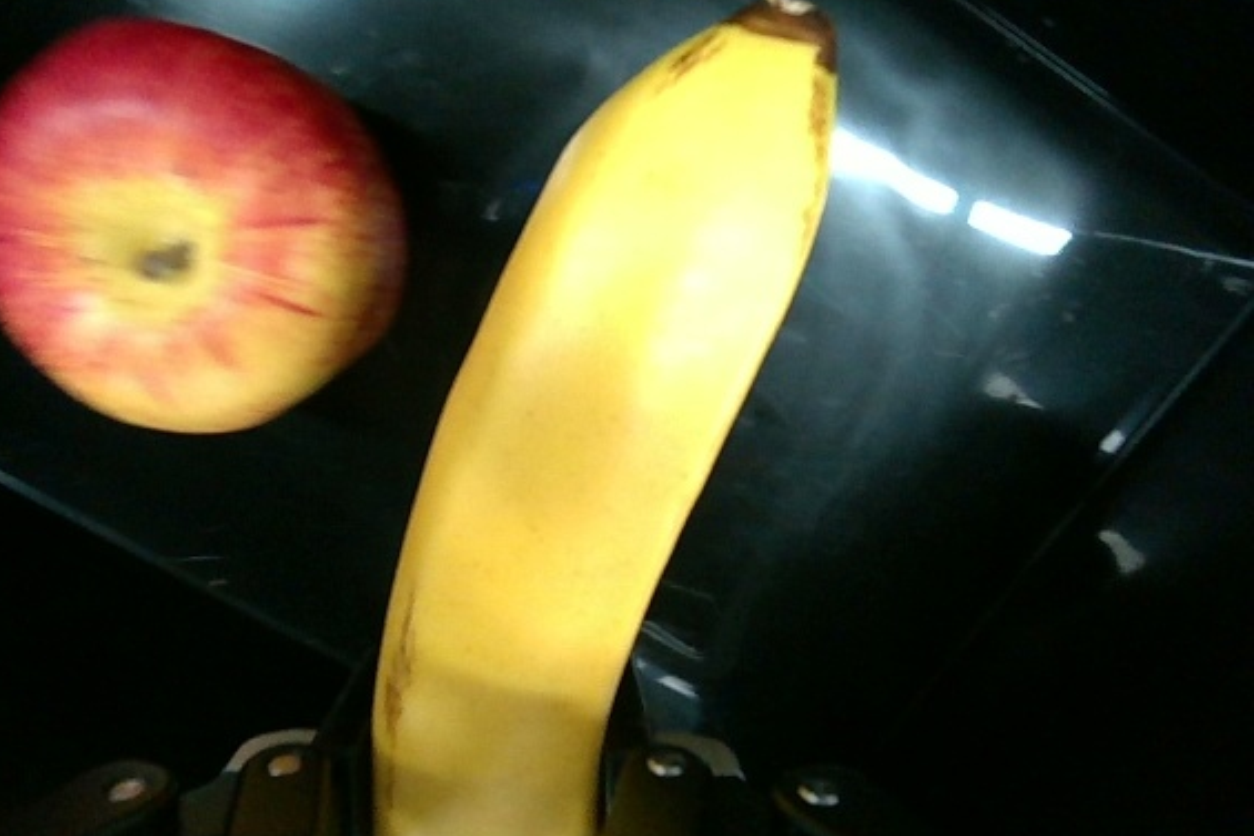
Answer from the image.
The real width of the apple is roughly 69 mm.
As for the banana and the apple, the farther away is the apple.
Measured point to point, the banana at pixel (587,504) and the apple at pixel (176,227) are 80 mm apart.
